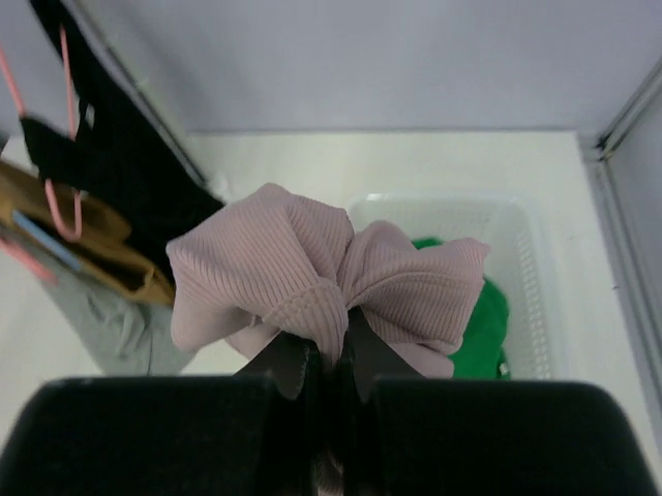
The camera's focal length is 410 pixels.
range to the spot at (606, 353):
55.1 cm
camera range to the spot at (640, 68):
61.0 cm
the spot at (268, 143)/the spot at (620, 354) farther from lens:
the spot at (268, 143)
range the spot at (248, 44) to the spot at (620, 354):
69.5 cm
